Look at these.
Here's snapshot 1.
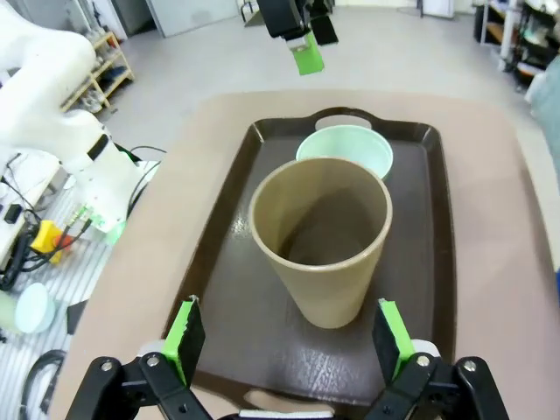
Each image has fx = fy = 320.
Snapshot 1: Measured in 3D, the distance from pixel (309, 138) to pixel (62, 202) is 29.2 inches.
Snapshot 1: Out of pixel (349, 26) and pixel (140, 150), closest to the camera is pixel (140, 150).
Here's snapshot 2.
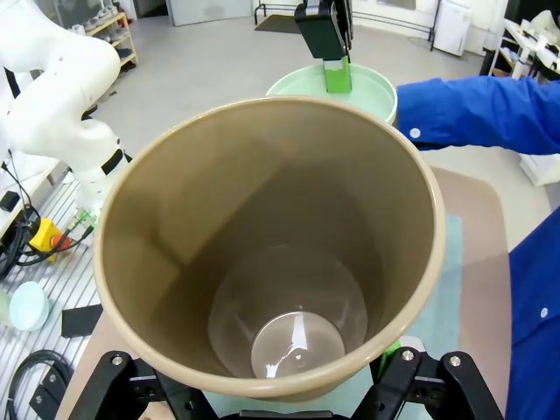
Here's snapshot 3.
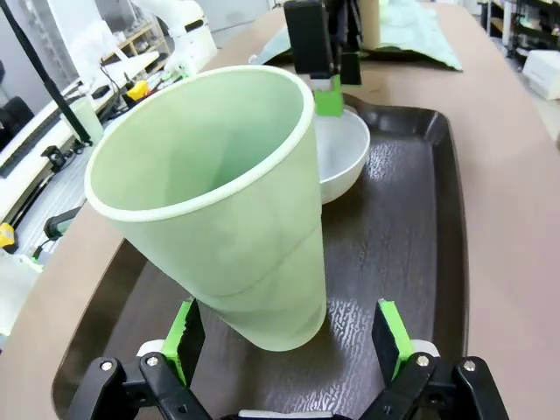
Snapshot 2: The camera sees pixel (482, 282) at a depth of 16.6 inches.
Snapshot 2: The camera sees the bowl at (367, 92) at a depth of 10.6 inches.
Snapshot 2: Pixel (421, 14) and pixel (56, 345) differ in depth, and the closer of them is pixel (56, 345).
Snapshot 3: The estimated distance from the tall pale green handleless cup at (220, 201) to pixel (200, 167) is 2.6 inches.
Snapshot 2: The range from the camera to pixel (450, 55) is 113.9 inches.
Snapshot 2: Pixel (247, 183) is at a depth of 5.4 inches.
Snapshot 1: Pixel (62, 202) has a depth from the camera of 29.2 inches.
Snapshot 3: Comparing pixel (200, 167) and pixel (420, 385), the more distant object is pixel (200, 167).
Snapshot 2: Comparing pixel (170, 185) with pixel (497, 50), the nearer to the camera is pixel (170, 185).
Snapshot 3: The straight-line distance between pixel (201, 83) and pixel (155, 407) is 8.5 inches.
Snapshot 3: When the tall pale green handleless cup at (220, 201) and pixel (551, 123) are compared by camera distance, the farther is pixel (551, 123).
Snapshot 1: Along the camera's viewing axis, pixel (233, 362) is 11.7 inches out.
